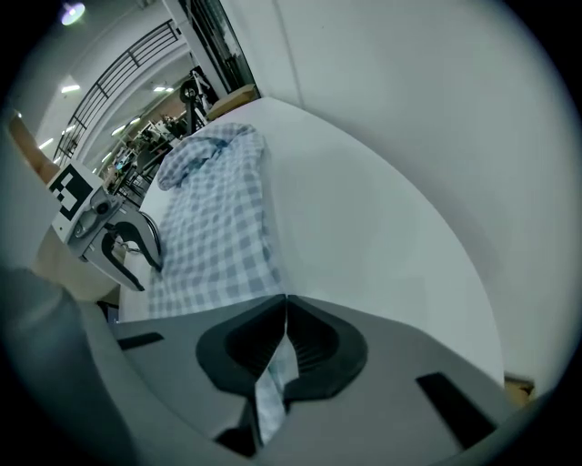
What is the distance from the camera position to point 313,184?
16.6 centimetres

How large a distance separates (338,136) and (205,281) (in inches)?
11.69

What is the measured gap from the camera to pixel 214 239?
15.7cm

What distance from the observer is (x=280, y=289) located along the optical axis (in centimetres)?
11.5

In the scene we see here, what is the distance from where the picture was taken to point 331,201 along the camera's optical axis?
0.486 feet

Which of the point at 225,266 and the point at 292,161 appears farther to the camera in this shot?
the point at 292,161

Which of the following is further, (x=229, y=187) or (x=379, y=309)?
(x=229, y=187)

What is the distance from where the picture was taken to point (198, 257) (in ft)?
0.497

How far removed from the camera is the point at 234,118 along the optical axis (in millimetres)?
430

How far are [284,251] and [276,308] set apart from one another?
0.056 meters

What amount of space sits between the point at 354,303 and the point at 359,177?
14.2cm

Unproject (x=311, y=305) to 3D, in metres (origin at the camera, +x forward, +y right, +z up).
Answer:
(0.088, 0.016, -0.053)

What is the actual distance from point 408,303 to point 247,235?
168 mm

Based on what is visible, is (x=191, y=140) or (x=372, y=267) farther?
(x=191, y=140)

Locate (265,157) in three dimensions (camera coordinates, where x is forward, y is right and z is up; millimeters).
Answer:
(222, -40, 126)

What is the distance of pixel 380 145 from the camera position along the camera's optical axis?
224 mm

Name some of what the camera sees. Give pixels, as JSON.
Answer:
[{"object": "checked cloth", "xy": [273, 383]}]

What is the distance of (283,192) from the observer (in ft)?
0.561
